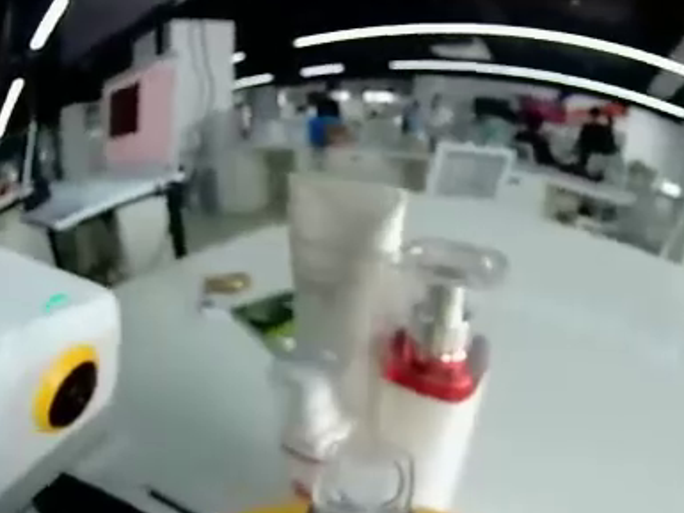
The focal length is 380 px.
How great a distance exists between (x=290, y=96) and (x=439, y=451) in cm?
448.9

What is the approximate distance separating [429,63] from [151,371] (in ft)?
14.07

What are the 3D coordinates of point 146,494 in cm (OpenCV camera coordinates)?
(-7.7, 8.5, 10.8)

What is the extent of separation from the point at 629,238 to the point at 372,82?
126.67 inches

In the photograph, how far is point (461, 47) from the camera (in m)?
3.57

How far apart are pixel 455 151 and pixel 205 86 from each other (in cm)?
319.4

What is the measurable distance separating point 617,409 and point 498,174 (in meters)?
1.72

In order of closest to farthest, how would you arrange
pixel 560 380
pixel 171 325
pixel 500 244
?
1. pixel 560 380
2. pixel 171 325
3. pixel 500 244

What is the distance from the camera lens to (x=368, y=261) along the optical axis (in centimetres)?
14.1

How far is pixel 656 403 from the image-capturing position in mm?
261

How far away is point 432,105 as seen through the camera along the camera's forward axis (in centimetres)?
389.9

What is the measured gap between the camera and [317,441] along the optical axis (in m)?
0.14

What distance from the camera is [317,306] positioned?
0.16 metres

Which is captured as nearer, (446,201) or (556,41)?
(446,201)

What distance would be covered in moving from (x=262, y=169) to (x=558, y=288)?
133.67 inches

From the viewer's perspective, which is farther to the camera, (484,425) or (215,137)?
(215,137)

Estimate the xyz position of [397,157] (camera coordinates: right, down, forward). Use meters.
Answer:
(0.387, -0.731, 2.665)

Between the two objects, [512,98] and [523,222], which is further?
[512,98]

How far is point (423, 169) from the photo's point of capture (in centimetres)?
263.5

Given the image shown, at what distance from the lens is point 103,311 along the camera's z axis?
88mm

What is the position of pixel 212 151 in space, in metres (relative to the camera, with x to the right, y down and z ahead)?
(-1.335, -1.139, 3.700)

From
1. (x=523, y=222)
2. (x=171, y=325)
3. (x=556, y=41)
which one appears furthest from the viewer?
(x=556, y=41)

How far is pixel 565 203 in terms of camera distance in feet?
7.35
